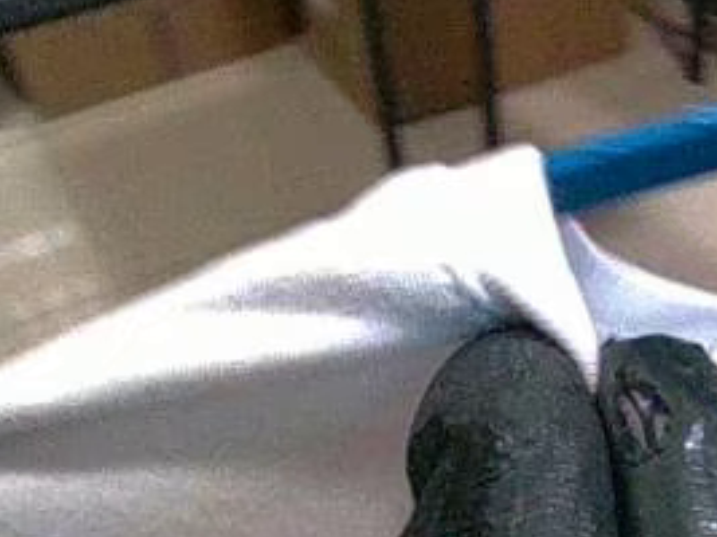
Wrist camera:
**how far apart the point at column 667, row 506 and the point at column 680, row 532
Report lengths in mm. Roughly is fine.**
3 mm

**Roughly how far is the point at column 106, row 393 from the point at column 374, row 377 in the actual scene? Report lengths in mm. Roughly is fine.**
26 mm

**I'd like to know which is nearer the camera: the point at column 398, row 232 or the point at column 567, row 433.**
the point at column 567, row 433

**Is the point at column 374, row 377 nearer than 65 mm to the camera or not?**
no

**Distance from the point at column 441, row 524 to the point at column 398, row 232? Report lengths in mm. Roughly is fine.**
37 mm

